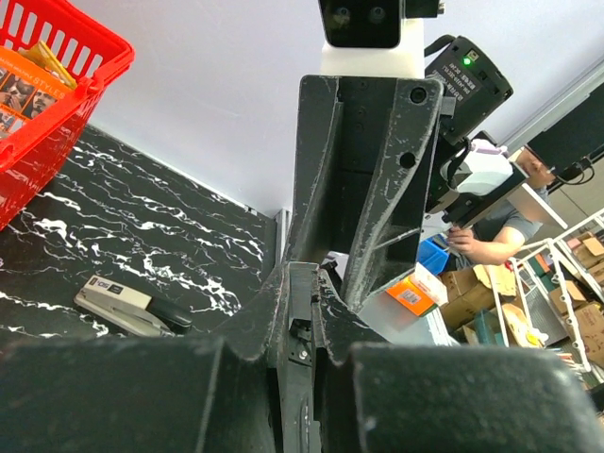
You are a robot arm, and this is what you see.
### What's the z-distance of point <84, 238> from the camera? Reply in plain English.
Point <84, 238> sits about 540 mm away.

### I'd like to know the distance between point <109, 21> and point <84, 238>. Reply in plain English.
About 388 mm apart.

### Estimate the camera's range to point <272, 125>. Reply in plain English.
Looks like 774 mm.

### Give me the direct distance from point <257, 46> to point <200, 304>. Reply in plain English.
~470 mm

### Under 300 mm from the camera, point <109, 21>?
No.

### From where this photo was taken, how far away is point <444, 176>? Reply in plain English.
It's roughly 312 mm from the lens.

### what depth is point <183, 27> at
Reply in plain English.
646 mm or so.

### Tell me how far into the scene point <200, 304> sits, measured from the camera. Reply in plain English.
Close to 595 mm.

